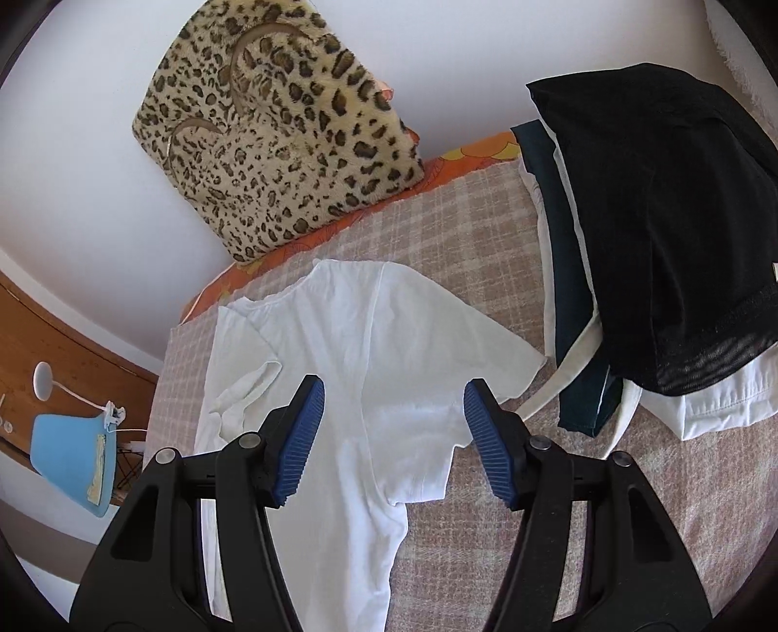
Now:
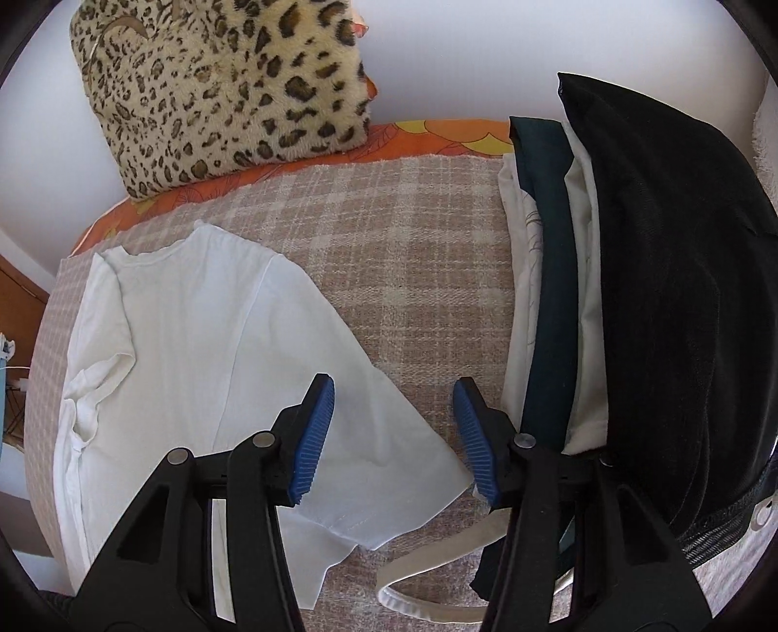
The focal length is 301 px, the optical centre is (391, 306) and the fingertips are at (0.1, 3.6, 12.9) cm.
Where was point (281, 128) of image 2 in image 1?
[360, 181]
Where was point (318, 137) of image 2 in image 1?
[389, 181]
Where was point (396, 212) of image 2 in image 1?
[459, 215]
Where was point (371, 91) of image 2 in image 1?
[415, 138]
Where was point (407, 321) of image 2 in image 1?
[482, 276]
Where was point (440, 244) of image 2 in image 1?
[493, 226]
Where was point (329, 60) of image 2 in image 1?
[378, 124]
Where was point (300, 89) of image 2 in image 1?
[365, 150]
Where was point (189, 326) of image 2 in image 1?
[328, 328]
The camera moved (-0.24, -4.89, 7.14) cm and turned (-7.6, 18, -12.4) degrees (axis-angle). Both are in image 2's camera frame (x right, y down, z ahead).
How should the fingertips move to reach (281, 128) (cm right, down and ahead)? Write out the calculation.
Same point in image 1: (360, 181)
Lens distortion: too large to triangulate
Estimated depth ≈ 20.2 cm
Right of the camera ≈ -9.0 cm
Down from the camera ≈ -14.5 cm
From the fingertips = (right, down, depth) − fingertips = (-9.0, -14.5, 20.2) − (0.1, 3.6, 12.9) = (-9.1, -18.1, 7.3) cm
Is that point where the fingertips would close? no
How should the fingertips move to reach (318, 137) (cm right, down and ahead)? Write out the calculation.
Same point in image 1: (389, 181)
Lens distortion: too large to triangulate
Estimated depth ≈ 20.7 cm
Right of the camera ≈ -5.8 cm
Down from the camera ≈ -13.4 cm
From the fingertips = (right, down, depth) − fingertips = (-5.8, -13.4, 20.7) − (0.1, 3.6, 12.9) = (-5.9, -17.0, 7.8) cm
Is that point where the fingertips would close? no
